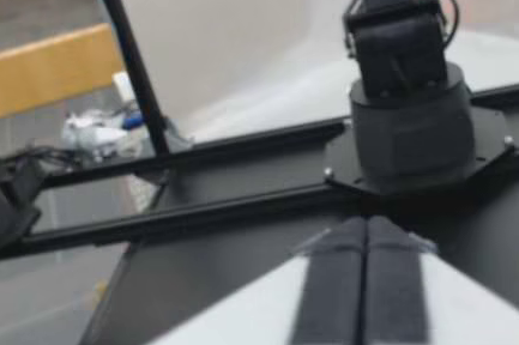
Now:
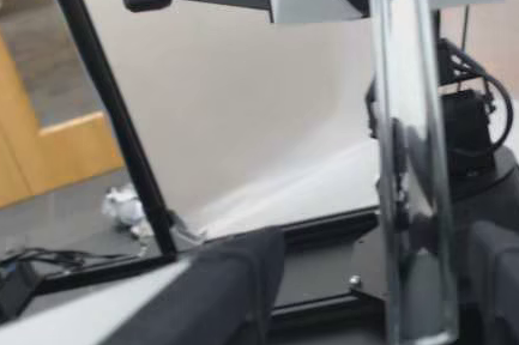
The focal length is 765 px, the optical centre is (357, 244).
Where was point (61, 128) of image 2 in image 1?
[16, 53]
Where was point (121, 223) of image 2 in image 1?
[81, 148]
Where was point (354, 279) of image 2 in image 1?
[328, 171]
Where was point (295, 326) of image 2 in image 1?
[278, 209]
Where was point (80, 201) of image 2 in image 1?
[38, 127]
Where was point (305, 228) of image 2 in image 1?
[282, 134]
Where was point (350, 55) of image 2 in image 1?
out of view
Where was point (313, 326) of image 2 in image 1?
[293, 209]
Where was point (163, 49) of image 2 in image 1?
out of view
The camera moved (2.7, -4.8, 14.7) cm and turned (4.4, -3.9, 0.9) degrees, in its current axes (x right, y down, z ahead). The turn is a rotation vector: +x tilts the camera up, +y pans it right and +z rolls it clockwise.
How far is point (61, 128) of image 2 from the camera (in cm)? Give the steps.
Match in image 1: (16, 53)
Lens distortion: small
Corrected for the turn = (16, 53) rotated by (-4.4, 3.9, -0.9) degrees = (79, 123)
Parallax in x = 79 - 61 = 18 px
Pixels from centre = 79 - 357 = -278 px
Depth = (focal length * move right - pixels from centre * move ahead) / parallax = (765 * 2.7 - (-278) * 14.7) / 18 = (2065.5 - (-4086.6)) / 18 = 6152.1 / 18 = 341.8 cm
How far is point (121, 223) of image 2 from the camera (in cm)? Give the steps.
Match in image 1: (81, 148)
Lens distortion: small
Corrected for the turn = (81, 148) rotated by (-4.4, 3.9, -0.9) degrees = (139, 212)
Parallax in x = 139 - 121 = 18 px
Pixels from centre = 139 - 357 = -218 px
Depth = (focal length * move right - pixels from centre * move ahead) / parallax = (765 * 2.7 - (-218) * 14.7) / 18 = (2065.5 - (-3204.6)) / 18 = 5270.1 / 18 = 292.8 cm
